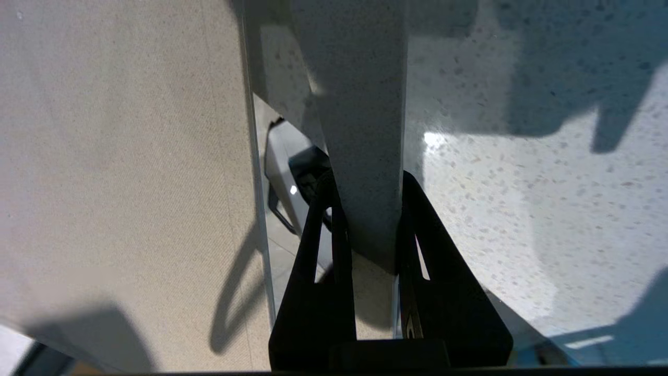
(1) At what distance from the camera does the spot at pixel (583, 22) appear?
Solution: ~12.4 cm
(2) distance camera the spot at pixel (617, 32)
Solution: ~12.4 cm
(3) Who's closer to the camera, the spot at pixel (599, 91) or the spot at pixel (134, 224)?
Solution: The spot at pixel (599, 91)
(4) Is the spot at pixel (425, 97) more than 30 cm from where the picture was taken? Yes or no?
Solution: No
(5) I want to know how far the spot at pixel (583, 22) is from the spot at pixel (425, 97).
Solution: ~6.2 cm
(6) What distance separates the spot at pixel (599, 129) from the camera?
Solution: ~14.6 cm
